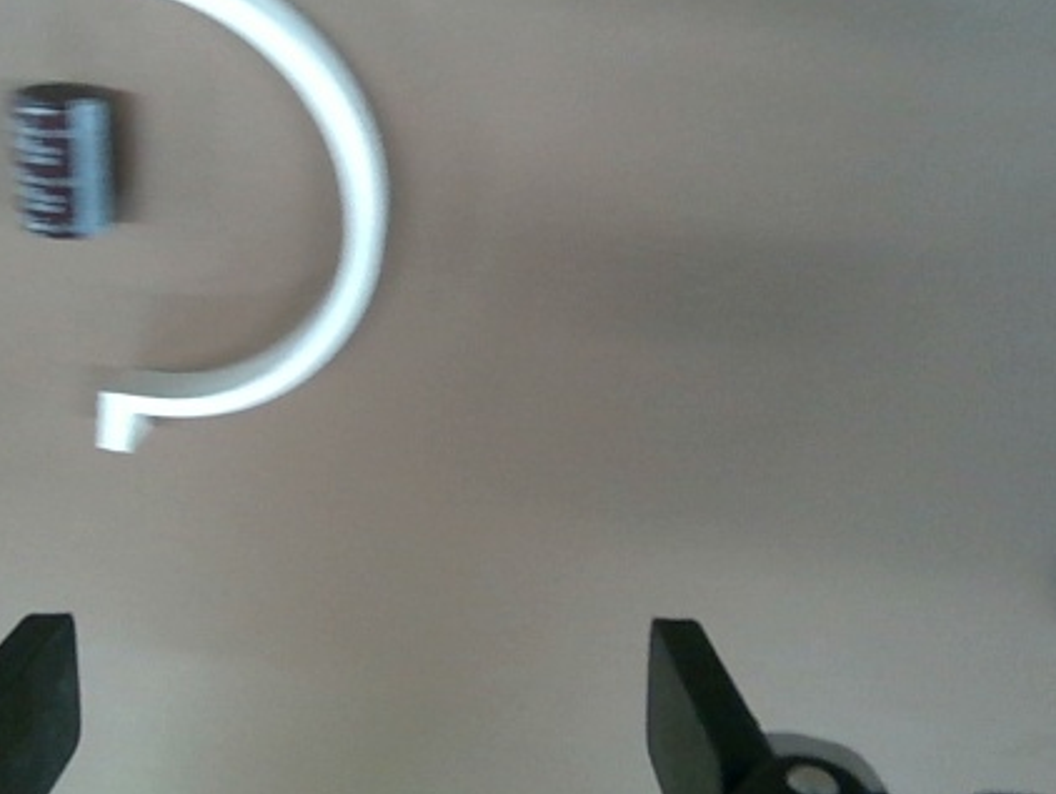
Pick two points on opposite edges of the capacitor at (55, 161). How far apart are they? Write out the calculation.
True size ≈ 3.2 cm
Endpoints: (13, 161), (116, 161)
Size in pixels = 116 - 13 = 103 px
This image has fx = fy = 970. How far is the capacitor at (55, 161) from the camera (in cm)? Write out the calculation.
Depth = focal length × true size / size in pixels = 970 × 3.2 / 103 = 30.1 cm
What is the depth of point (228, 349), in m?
0.369
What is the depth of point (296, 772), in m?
0.475
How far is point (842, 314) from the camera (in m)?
0.350
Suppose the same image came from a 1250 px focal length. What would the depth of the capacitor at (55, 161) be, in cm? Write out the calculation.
Depth = focal length × true size / size in pixels = 1250 × 3.2 / 103 = 38.8 cm
